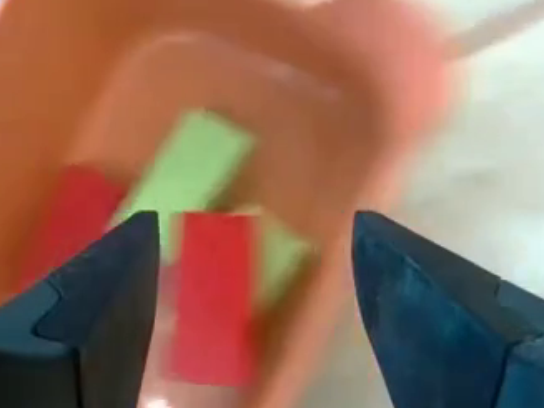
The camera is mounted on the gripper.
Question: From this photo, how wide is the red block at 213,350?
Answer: 2.7 cm.

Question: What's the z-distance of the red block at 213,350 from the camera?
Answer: 18.9 cm.

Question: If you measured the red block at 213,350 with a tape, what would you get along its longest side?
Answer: 5.9 cm.

